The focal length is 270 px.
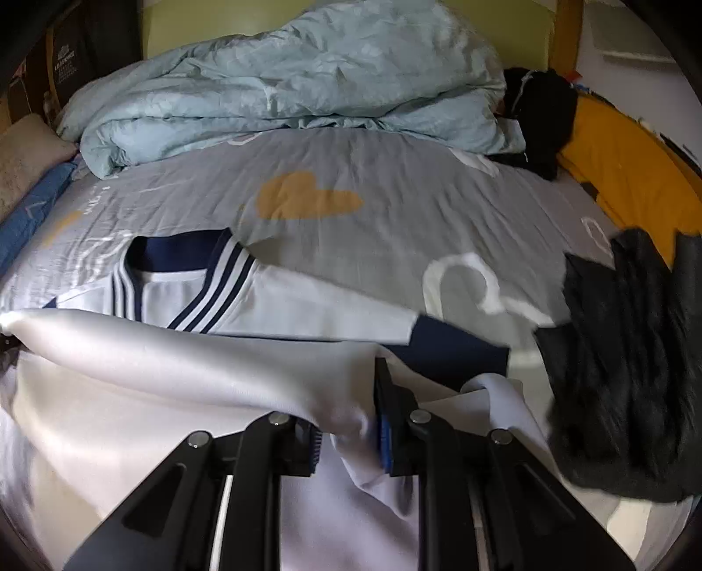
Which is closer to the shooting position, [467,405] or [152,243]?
[467,405]

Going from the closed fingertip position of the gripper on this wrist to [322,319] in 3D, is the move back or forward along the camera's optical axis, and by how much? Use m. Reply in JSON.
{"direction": "forward", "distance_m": 0.068}

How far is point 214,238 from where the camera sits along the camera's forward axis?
225mm

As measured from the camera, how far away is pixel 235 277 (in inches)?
8.53

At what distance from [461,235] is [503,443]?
24.2cm

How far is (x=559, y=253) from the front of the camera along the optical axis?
0.258 metres

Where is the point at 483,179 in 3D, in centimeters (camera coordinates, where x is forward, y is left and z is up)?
(35.0, -20.8, 18.1)

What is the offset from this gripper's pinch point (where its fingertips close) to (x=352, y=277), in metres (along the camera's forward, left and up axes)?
(0.095, -0.002, 0.052)

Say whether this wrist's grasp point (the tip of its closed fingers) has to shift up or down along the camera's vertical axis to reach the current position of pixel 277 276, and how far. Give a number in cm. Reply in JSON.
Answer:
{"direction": "up", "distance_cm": 5.4}

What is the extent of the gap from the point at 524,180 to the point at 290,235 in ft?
1.354

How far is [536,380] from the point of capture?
16.1 cm

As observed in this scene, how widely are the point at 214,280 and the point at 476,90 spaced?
554 millimetres

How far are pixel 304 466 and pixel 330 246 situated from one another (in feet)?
0.683

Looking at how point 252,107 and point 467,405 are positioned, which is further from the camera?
point 252,107

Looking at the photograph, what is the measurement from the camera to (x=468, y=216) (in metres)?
0.289

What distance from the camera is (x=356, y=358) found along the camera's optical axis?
5.08 inches

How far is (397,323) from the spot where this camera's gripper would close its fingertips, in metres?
0.074

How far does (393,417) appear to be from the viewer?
81 millimetres

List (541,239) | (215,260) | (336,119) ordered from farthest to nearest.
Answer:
(336,119), (541,239), (215,260)

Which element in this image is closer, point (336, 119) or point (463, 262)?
point (463, 262)

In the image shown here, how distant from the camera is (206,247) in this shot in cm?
22.2

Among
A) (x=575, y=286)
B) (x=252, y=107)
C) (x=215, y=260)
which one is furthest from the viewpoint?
(x=252, y=107)

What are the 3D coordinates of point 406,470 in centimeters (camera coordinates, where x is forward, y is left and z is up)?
(6.5, -1.7, -5.0)

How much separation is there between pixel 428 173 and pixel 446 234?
0.466ft

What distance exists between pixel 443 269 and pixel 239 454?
22.0 centimetres

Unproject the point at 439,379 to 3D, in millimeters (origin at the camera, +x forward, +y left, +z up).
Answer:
(162, -59, -54)

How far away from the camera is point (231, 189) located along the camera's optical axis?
33.3cm
